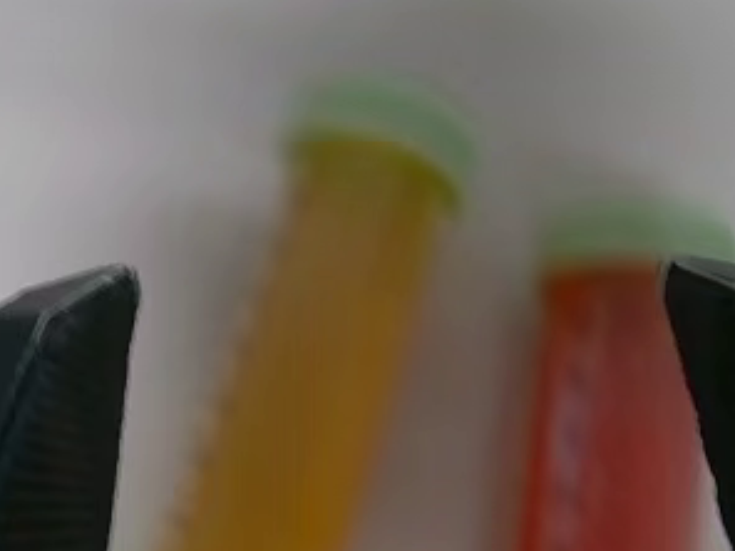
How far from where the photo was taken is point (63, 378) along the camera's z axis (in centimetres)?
7.7

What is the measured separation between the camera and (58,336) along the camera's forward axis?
7.8 centimetres

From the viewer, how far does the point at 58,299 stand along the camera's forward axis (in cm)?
8.2

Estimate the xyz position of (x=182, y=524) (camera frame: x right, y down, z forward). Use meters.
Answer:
(-0.027, 0.037, 0.146)

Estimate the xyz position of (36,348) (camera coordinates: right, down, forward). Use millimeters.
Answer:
(-25, 6, 74)

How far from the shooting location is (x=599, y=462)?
0.148 meters

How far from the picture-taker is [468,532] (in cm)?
16.0

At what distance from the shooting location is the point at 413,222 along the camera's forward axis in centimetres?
15.9

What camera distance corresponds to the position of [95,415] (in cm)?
8.6

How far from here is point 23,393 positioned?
0.070 meters

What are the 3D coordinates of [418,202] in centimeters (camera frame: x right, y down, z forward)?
(0.8, -1.2, 16.0)

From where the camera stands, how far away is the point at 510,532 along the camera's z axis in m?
0.161
